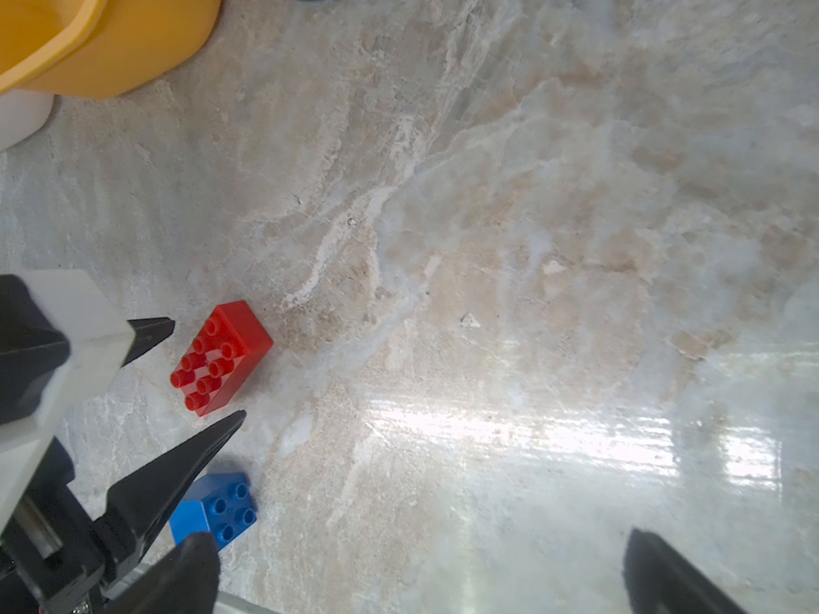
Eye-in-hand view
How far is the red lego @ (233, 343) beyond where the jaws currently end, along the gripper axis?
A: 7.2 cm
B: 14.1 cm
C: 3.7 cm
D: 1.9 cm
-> B
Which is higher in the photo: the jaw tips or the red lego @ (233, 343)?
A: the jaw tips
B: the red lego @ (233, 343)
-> B
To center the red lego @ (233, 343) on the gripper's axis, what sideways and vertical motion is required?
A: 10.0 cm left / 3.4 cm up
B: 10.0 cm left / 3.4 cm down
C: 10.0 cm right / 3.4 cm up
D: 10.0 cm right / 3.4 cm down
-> B
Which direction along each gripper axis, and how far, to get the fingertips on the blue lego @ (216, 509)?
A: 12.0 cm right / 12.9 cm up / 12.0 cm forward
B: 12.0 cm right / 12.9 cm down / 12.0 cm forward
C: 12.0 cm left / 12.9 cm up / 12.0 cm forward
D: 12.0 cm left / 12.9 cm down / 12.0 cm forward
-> D
